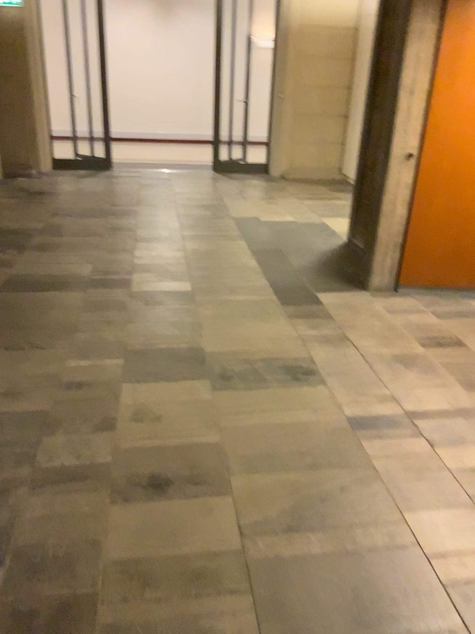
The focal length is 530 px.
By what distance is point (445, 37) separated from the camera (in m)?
3.30

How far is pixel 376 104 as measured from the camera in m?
4.68

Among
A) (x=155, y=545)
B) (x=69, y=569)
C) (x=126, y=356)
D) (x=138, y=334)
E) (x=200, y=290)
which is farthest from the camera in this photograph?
(x=200, y=290)

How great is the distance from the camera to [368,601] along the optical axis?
5.28 ft

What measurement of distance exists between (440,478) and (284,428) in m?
0.68

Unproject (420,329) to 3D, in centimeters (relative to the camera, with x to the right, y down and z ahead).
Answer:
(121, 13, 349)

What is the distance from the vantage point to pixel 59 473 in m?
2.05

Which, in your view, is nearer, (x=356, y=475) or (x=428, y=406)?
(x=356, y=475)

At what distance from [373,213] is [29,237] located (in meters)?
3.15

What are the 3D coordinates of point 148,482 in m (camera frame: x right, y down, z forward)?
(-0.34, 0.66, 2.03)

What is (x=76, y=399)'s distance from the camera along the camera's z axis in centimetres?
254

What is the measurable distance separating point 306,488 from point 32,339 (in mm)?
1855

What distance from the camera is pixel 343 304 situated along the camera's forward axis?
3.81 meters

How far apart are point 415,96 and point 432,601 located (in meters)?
2.93

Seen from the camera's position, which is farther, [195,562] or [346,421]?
[346,421]

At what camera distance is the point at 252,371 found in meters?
2.86

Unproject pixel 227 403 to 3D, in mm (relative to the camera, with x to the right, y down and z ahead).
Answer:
(-43, 453, 2564)

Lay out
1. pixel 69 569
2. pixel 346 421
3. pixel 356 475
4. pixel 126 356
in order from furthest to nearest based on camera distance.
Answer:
pixel 126 356
pixel 346 421
pixel 356 475
pixel 69 569

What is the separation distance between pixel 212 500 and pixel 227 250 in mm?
3113

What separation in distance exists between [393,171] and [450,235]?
2.02ft

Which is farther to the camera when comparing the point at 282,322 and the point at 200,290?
the point at 200,290

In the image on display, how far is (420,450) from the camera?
2.30 m

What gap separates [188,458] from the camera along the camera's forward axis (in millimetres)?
2178
